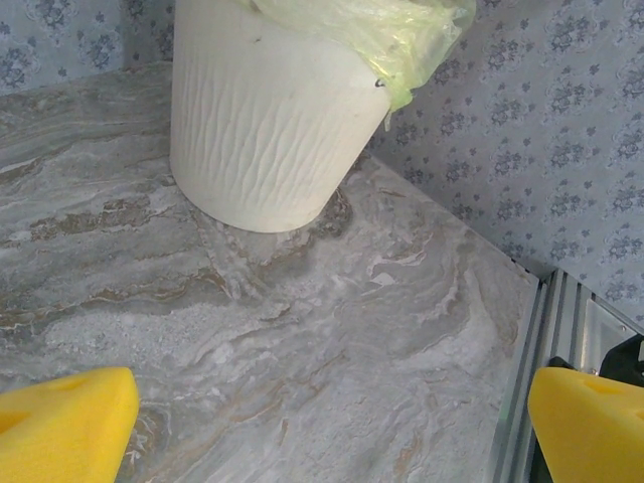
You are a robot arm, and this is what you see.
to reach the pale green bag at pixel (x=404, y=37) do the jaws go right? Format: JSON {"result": true}
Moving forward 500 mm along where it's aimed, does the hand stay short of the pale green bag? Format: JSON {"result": false}
